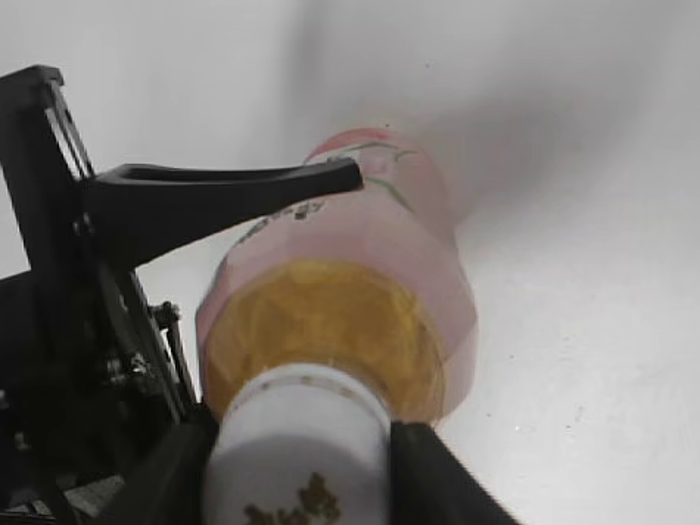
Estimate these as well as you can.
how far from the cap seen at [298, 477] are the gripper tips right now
1.2 centimetres.
